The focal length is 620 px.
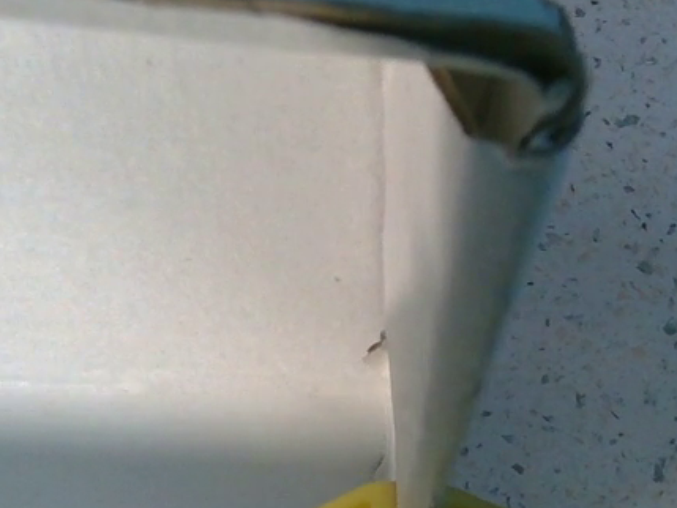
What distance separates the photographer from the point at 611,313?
0.15m

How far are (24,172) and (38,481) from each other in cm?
6.8

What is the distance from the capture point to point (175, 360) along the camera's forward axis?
143mm

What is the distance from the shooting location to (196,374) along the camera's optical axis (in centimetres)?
14.3

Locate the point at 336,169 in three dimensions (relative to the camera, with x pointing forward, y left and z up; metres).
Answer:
(0.139, 0.000, 0.018)

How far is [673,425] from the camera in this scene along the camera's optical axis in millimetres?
143

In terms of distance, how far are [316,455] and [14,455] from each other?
0.221 ft

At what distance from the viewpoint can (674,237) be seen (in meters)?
0.16

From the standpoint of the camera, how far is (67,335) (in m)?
0.14

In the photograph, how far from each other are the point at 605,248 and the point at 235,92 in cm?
10.1

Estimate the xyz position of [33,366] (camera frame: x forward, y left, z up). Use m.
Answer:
(0.145, 0.068, -0.026)

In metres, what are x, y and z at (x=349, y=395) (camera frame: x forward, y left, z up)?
(0.141, -0.003, -0.033)

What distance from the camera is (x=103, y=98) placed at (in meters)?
0.14

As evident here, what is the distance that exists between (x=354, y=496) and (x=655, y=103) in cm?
14.8

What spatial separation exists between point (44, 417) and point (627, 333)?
141 millimetres

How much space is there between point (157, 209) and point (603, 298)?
11.1 centimetres

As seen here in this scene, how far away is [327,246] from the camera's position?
0.14 metres

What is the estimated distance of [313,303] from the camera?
0.14 m
